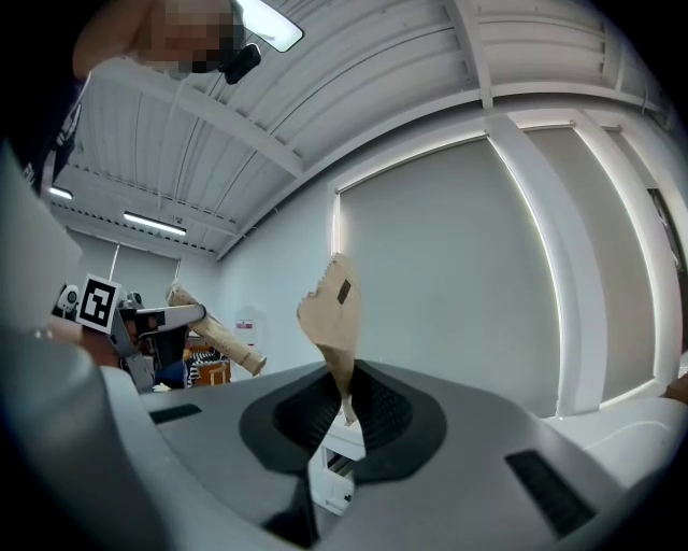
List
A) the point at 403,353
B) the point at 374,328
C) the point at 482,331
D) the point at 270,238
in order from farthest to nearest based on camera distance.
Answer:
the point at 270,238 → the point at 374,328 → the point at 403,353 → the point at 482,331

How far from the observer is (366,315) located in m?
1.29

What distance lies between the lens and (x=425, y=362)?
96.1cm

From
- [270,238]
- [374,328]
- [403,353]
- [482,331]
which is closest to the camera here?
[482,331]

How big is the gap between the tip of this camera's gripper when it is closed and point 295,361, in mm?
1589

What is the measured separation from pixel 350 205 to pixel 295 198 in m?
0.88

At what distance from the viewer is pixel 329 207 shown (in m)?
1.60

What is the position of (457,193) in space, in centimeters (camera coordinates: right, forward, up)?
(85.9, 104.3, 65.1)

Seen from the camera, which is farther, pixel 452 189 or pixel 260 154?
pixel 260 154

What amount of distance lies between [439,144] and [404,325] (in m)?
1.61

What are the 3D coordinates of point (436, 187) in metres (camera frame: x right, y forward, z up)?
(0.740, 1.143, 0.733)

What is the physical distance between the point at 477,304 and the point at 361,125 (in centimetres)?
187.4

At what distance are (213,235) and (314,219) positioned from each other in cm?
295.2

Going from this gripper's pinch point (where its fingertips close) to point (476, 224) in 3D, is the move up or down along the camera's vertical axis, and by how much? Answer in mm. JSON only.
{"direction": "up", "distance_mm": 422}

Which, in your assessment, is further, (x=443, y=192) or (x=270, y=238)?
(x=270, y=238)

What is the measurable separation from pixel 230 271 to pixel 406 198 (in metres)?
3.58

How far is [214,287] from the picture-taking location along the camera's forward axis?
11.617ft

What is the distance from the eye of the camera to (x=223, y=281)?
3350 mm

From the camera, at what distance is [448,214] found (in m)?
1.06

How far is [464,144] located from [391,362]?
1.97 metres

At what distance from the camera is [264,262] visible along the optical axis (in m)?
2.12

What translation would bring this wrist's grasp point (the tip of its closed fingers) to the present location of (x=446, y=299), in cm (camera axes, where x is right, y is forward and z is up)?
(66.9, 87.3, -10.0)

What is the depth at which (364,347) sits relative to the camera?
123.7 centimetres

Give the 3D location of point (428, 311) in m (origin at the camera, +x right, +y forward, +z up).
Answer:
(0.555, 1.030, -0.238)

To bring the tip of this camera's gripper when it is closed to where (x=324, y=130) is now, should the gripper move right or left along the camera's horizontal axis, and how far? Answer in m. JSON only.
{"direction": "left", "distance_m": 0.228}

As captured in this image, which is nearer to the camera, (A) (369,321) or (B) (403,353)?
(B) (403,353)

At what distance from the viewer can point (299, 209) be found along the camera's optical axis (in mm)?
1873
